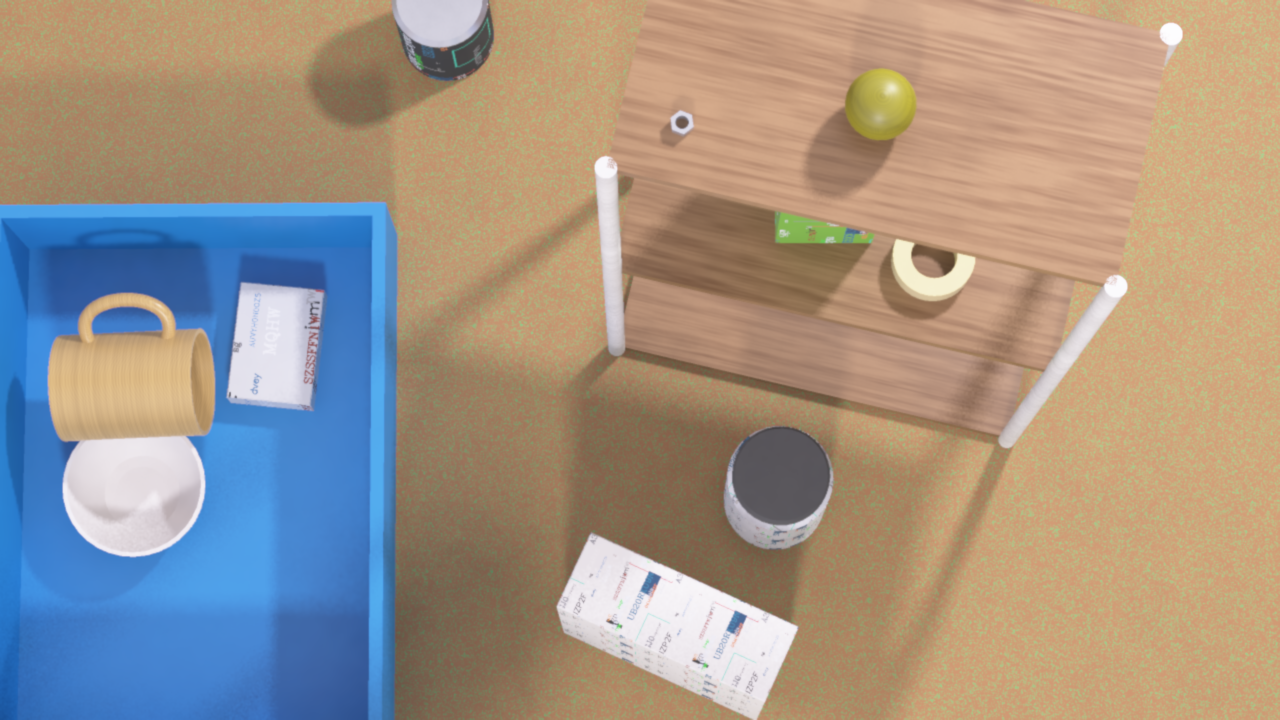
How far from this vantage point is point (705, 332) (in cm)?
260.2

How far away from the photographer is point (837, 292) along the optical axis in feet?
7.535

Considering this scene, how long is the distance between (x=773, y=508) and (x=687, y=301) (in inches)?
9.20

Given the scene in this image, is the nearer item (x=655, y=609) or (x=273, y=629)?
(x=655, y=609)

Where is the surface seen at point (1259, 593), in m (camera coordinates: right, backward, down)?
(0.480, -2.576, 0.181)

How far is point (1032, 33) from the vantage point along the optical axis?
2.013 metres

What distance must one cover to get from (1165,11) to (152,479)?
884 mm

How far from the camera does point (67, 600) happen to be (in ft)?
8.449

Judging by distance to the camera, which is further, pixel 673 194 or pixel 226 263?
pixel 226 263

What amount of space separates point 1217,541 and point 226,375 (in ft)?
2.571

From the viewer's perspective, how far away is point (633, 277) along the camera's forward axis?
2.609 metres

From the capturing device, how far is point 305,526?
8.479ft

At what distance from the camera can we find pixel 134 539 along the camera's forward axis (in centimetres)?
257.0

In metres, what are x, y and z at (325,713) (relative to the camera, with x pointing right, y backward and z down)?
(-0.242, -2.560, 0.272)

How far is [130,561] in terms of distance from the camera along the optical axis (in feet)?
8.465

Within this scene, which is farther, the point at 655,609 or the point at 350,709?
the point at 350,709

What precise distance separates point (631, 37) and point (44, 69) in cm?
46.9

